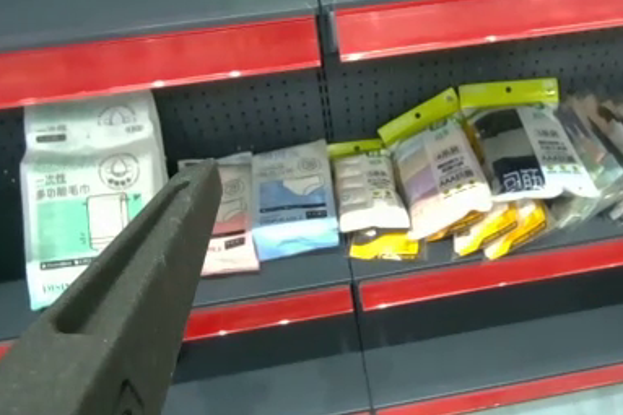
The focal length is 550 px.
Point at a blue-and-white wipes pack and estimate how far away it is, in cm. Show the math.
Location: (293, 197)
Endpoints: (256, 205), (332, 194)
Span in pixels = sqrt((332 - 256)**2 + (205 - 194)**2) = 77 px
Real span ~ 11.0 cm
Depth = focal length * real span / span in pixels = 550 * 11.0 / 77 = 78.6 cm
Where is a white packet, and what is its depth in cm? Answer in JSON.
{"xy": [95, 161], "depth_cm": 74.4}
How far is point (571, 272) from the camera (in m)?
0.786
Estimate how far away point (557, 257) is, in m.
0.773
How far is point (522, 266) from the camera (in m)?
0.772
